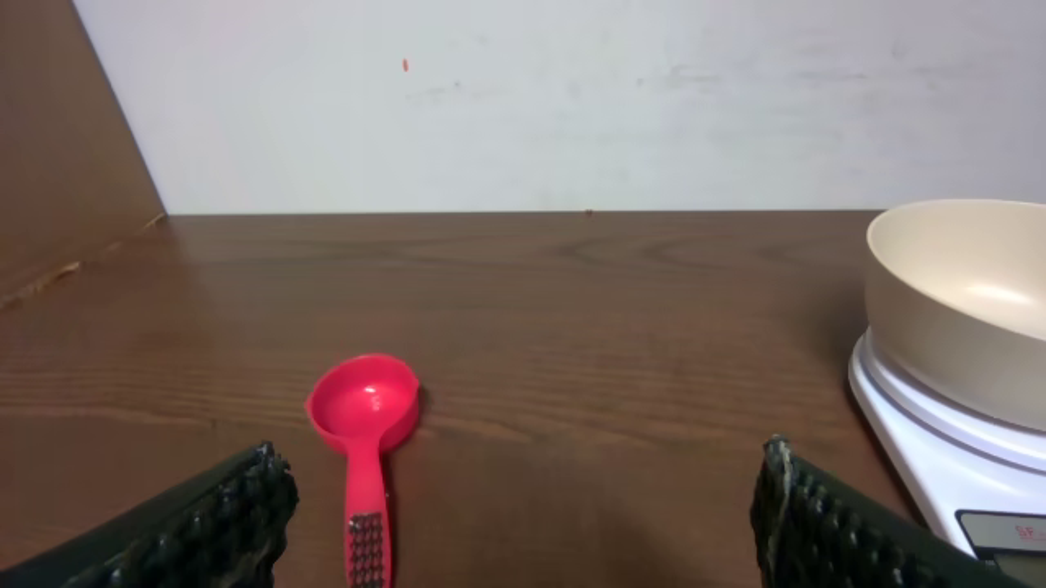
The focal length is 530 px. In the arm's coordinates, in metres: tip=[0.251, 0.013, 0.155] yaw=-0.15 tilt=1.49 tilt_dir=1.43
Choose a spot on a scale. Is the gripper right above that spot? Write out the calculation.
Scale: pixel (968, 458)
Where the gripper would land: below the image
Offset right in the image ≈ 0.214 m
Offset up in the image ≈ 0.121 m
Image right, in the arm's axes = (cos(yaw), sin(yaw)) = (cos(-0.15), sin(-0.15)) = (0.989, -0.149)
Image up, in the arm's axes = (-sin(yaw), cos(yaw)) = (0.149, 0.989)
Move = offset right * image right + offset up * image up = 0.214 * (0.989, -0.149) + 0.121 * (0.149, 0.989) = (0.230, 0.088) m
Goal = tip + move = (0.251, 0.013) + (0.230, 0.088) = (0.481, 0.101) m
Distance to move = sqrt(0.230^2 + 0.088^2) = 0.246 m
Lined up (within 0.02 m)? 0.246 >= 0.02, so no
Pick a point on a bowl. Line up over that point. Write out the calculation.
Bowl: pixel (956, 268)
Where the gripper would land: below the image
Offset right in the image ≈ 0.277 m
Offset up in the image ≈ 0.243 m
Image right, in the arm's axes = (cos(yaw), sin(yaw)) = (cos(-0.15), sin(-0.15)) = (0.989, -0.149)
Image up, in the arm's axes = (-sin(yaw), cos(yaw)) = (0.149, 0.989)
Move = offset right * image right + offset up * image up = 0.277 * (0.989, -0.149) + 0.243 * (0.149, 0.989) = (0.310, 0.199) m
Goal = tip + move = (0.251, 0.013) + (0.310, 0.199) = (0.561, 0.212) m
Distance to move = sqrt(0.310^2 + 0.199^2) = 0.368 m
Lined up before moving (within 0.02 m)? 0.368 >= 0.02, so no
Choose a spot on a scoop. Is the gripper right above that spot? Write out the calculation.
Scoop: pixel (362, 405)
Where the gripper would land: below the image
Offset right in the image ≈ -0.116 m
Offset up in the image ≈ 0.191 m
Image right, in the arm's axes = (cos(yaw), sin(yaw)) = (cos(-0.15), sin(-0.15)) = (0.989, -0.149)
Image up, in the arm's axes = (-sin(yaw), cos(yaw)) = (0.149, 0.989)
Move = offset right * image right + offset up * image up = -0.116 * (0.989, -0.149) + 0.191 * (0.149, 0.989) = (-0.086, 0.206) m
Goal = tip + move = (0.251, 0.013) + (-0.086, 0.206) = (0.165, 0.219) m
Distance to move = sqrt((-0.086)^2 + 0.206^2) = 0.223 m
Lined up (within 0.02 m)? 0.223 >= 0.02, so no
